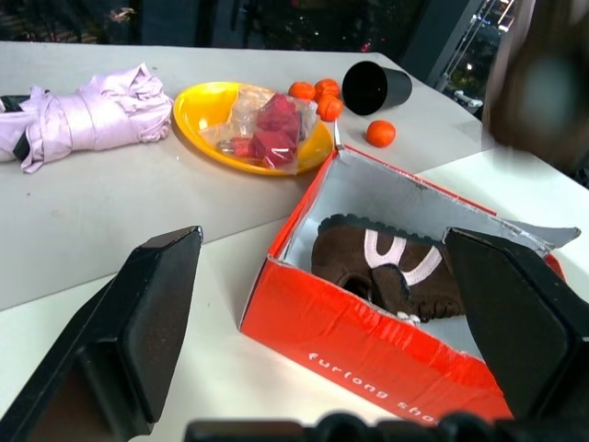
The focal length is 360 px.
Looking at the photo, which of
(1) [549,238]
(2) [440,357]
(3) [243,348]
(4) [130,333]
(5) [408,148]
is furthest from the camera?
(5) [408,148]

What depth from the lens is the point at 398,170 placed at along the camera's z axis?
0.306 m

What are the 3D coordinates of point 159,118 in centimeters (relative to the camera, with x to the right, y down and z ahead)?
(-13.4, -10.3, 36.1)

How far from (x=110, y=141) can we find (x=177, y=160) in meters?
0.064

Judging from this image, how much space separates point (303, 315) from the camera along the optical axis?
0.210 m

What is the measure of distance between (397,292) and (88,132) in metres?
0.295

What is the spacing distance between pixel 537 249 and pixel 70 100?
16.24 inches

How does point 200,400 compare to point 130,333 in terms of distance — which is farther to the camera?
point 200,400

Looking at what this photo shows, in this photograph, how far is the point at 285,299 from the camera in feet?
0.685

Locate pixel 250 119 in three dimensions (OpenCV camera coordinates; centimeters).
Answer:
(-5.1, -12.1, 42.8)

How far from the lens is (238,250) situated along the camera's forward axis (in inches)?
12.25

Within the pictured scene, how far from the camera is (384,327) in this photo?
18.8cm

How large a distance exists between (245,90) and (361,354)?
1.202ft

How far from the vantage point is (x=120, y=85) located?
1.110 feet

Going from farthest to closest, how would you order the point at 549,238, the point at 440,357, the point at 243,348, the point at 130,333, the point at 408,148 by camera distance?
1. the point at 408,148
2. the point at 549,238
3. the point at 243,348
4. the point at 440,357
5. the point at 130,333

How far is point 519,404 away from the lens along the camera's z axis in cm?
7.0

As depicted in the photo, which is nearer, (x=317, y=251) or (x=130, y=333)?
(x=130, y=333)

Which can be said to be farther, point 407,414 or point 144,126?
point 144,126

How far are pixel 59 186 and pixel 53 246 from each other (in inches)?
2.67

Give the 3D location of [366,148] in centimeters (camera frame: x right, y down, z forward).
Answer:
(10.4, -10.4, 51.8)

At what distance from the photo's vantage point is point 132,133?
35.3cm

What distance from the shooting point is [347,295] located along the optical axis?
0.613 feet

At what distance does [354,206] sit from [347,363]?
0.487ft
